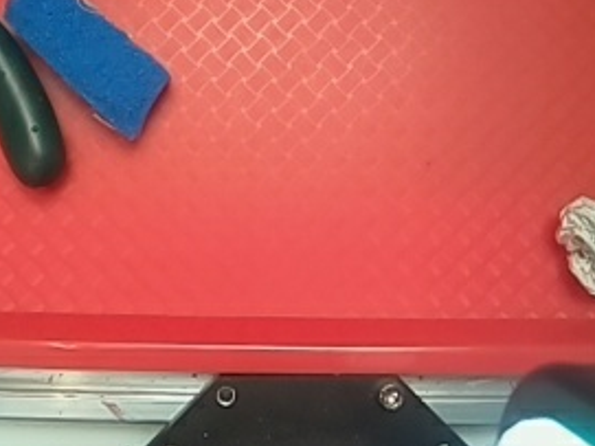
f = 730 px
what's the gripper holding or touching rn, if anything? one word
Nothing
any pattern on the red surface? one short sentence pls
It has a woven, basket-like crisscross texture.
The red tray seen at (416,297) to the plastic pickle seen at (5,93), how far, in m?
0.17 m.
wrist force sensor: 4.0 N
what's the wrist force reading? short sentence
The wrist force sensor reads 4.0 N.
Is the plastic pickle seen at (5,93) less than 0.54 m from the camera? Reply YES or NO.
YES.
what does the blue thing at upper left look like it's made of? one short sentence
It looks like it's made of sponge or foam.
